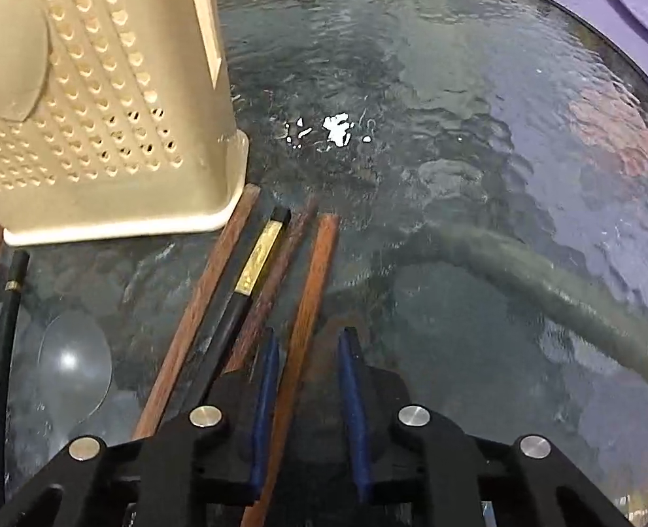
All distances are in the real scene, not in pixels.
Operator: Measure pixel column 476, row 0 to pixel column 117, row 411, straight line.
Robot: About 415 millimetres, straight-line.
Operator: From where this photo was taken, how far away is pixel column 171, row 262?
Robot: Maybe 156 millimetres.
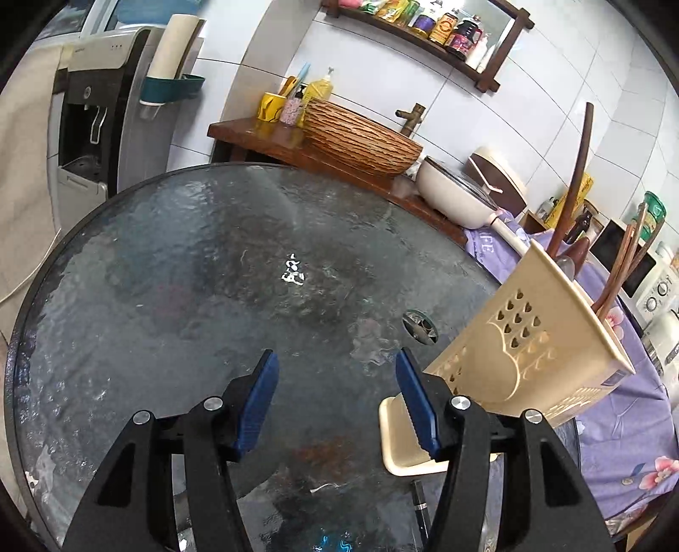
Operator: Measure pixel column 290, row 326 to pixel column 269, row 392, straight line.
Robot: About 108 millimetres, straight-line.
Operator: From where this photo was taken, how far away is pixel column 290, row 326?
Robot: Maybe 205 millimetres.
